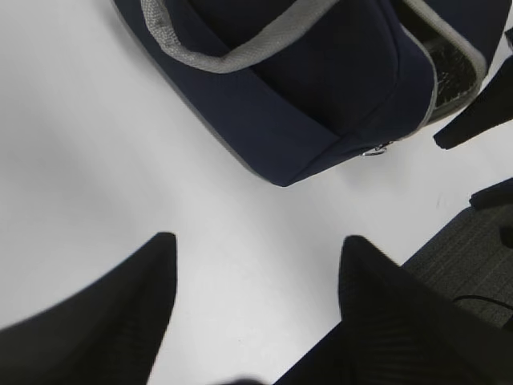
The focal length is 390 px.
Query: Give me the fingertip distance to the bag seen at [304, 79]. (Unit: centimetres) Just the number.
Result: 13.2
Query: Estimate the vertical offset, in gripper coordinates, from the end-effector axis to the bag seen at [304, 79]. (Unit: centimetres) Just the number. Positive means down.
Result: -4.9
